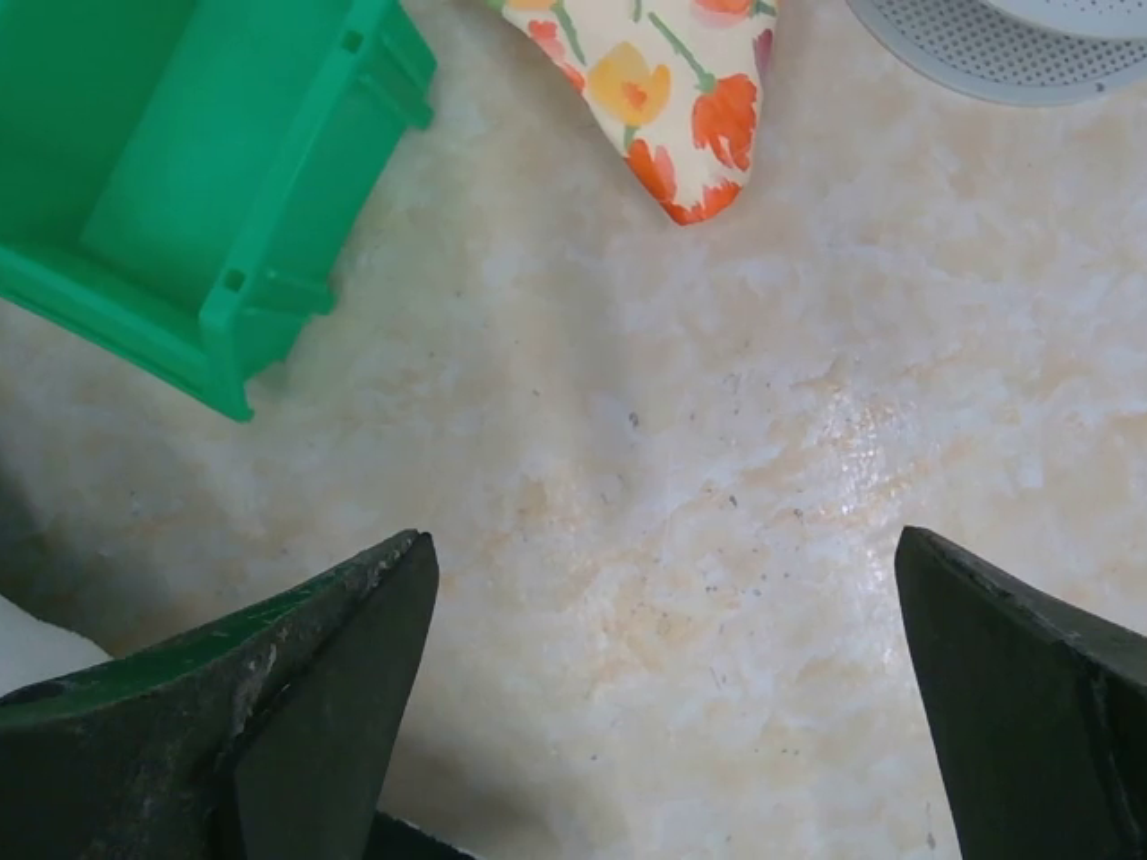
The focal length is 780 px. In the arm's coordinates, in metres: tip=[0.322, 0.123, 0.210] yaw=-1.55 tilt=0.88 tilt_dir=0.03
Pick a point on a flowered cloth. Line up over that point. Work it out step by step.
Flowered cloth: at (660, 61)
Going straight down, the gripper lands at: (672, 486)
Error right in the picture ~ -0.006 m
Error up in the picture ~ 0.158 m
Picture right, in the arm's axes = (cos(yaw), sin(yaw)) = (cos(-1.55), sin(-1.55)) = (0.021, -1.000)
Picture up, in the arm's axes = (-sin(yaw), cos(yaw)) = (1.000, 0.021)
Move = error right * picture right + error up * picture up = -0.006 * (0.021, -1.000) + 0.158 * (1.000, 0.021) = (0.158, 0.009) m
Target = tip + move = (0.322, 0.123) + (0.158, 0.009) = (0.480, 0.132) m
Length of the move = sqrt(0.158**2 + 0.009**2) = 0.158 m
Lined up to begin with (within 0.02 m)? 0.158 >= 0.02, so no
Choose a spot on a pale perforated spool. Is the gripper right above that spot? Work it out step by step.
Pale perforated spool: at (993, 58)
Going straight down, the gripper lands at: (672, 486)
Error right in the picture ~ 0.139 m
Error up in the picture ~ 0.189 m
Picture right, in the arm's axes = (cos(yaw), sin(yaw)) = (cos(-1.55), sin(-1.55)) = (0.021, -1.000)
Picture up, in the arm's axes = (-sin(yaw), cos(yaw)) = (1.000, 0.021)
Move = error right * picture right + error up * picture up = 0.139 * (0.021, -1.000) + 0.189 * (1.000, 0.021) = (0.192, -0.135) m
Target = tip + move = (0.322, 0.123) + (0.192, -0.135) = (0.514, -0.012) m
Length of the move = sqrt(0.192**2 + (-0.135)**2) = 0.235 m
Lined up (within 0.02 m)? 0.235 >= 0.02, so no
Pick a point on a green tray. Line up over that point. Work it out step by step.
Green tray: at (163, 133)
Going straight down, the gripper lands at: (672, 486)
Error right in the picture ~ -0.219 m
Error up in the picture ~ 0.150 m
Picture right, in the arm's axes = (cos(yaw), sin(yaw)) = (cos(-1.55), sin(-1.55)) = (0.021, -1.000)
Picture up, in the arm's axes = (-sin(yaw), cos(yaw)) = (1.000, 0.021)
Move = error right * picture right + error up * picture up = -0.219 * (0.021, -1.000) + 0.150 * (1.000, 0.021) = (0.145, 0.222) m
Target = tip + move = (0.322, 0.123) + (0.145, 0.222) = (0.467, 0.345) m
Length of the move = sqrt(0.145**2 + 0.222**2) = 0.265 m
Lined up to begin with (within 0.02 m)? 0.265 >= 0.02, so no
